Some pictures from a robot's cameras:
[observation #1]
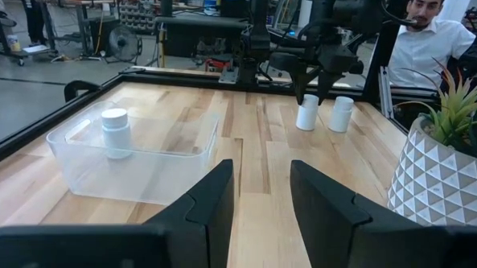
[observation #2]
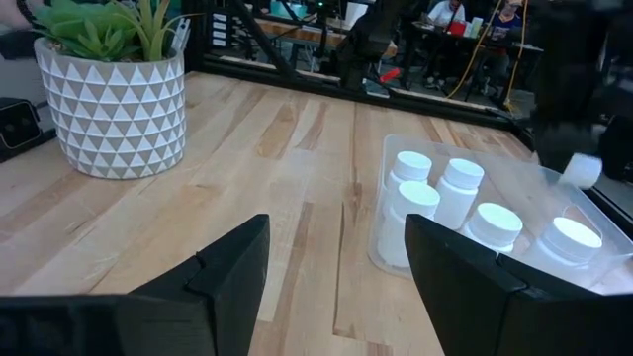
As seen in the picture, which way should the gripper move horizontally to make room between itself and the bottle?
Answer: Left.
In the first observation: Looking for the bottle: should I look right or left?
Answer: Left.
